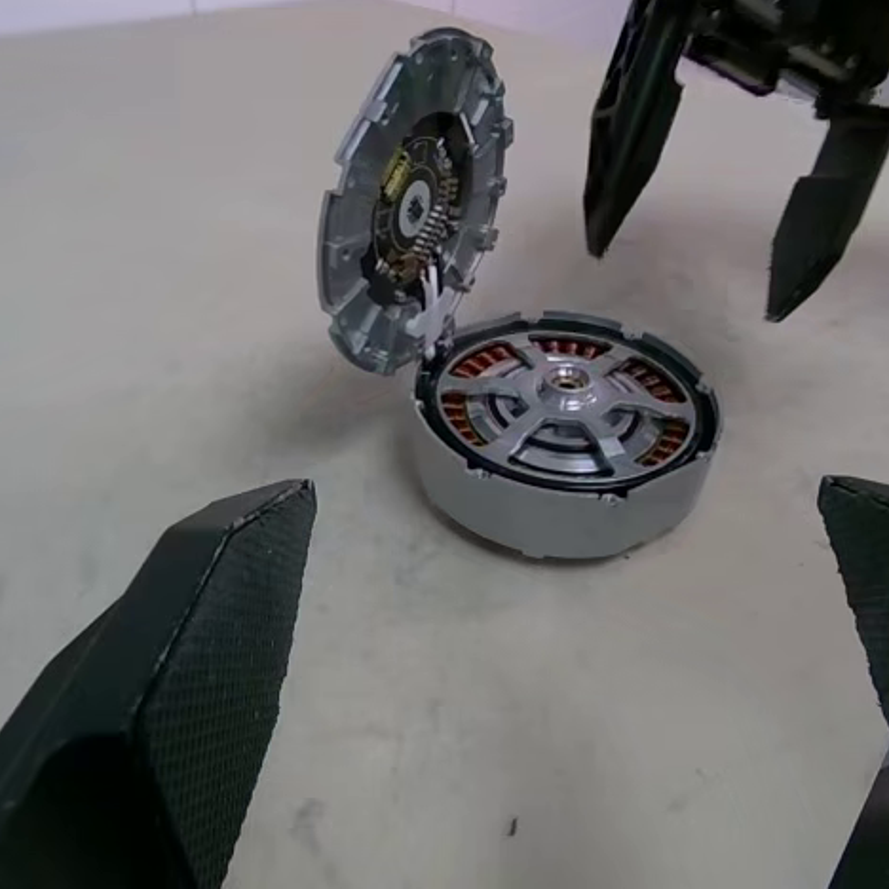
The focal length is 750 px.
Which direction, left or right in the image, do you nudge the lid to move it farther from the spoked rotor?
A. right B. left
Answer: B
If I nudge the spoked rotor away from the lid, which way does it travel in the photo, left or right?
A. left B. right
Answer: B
